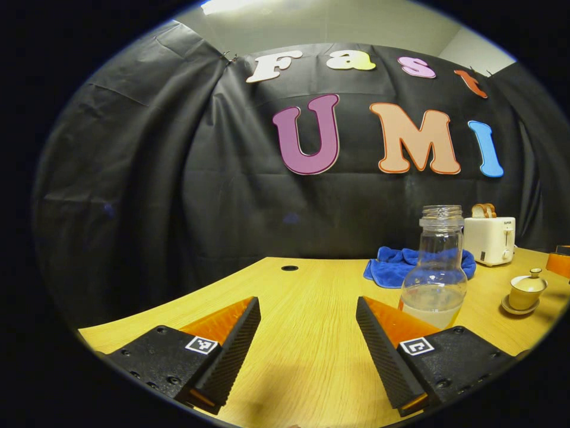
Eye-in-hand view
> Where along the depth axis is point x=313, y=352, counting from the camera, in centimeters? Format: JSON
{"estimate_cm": 17.4}
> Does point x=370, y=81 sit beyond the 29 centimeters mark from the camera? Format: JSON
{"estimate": true}
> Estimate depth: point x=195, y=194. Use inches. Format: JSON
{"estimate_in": 28.3}
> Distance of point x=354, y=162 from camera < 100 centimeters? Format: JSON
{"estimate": true}
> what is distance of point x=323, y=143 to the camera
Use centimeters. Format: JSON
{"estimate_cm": 59.3}
